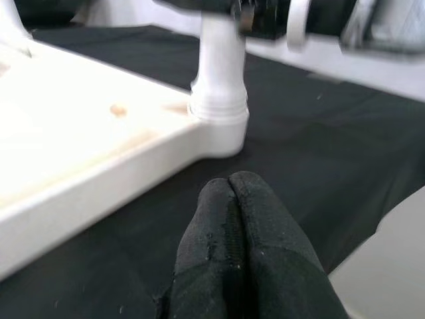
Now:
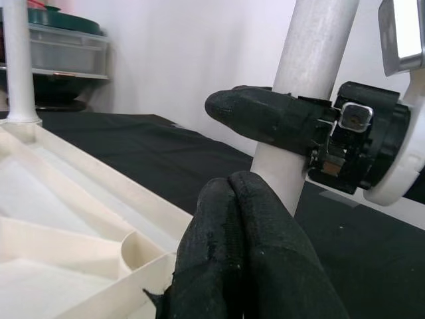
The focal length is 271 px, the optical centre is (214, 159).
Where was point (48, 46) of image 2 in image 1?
out of view
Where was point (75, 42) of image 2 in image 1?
out of view
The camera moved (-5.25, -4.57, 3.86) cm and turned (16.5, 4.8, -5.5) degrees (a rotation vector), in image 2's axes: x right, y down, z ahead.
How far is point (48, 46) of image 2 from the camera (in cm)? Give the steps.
In image 1: out of view, so can't triangulate
Depth ~ 91.7 cm
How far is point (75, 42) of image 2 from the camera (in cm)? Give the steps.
In image 1: out of view, so can't triangulate
Depth ~ 95.8 cm
